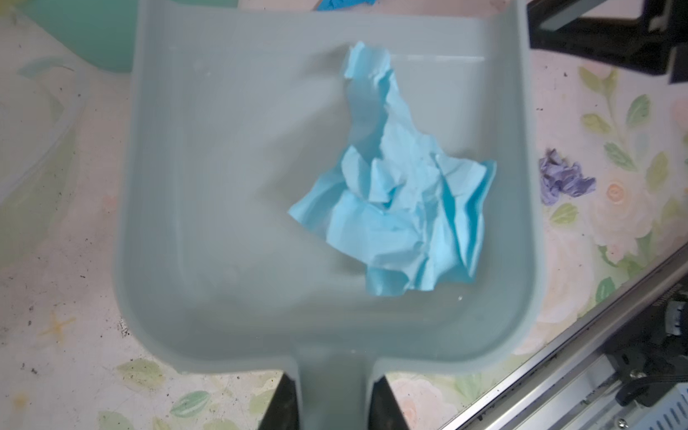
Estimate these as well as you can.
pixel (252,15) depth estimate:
10.1cm
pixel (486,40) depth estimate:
10.4cm
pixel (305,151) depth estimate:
10.3cm
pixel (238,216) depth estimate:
9.9cm
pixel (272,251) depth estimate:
9.9cm
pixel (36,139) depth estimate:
27.3cm
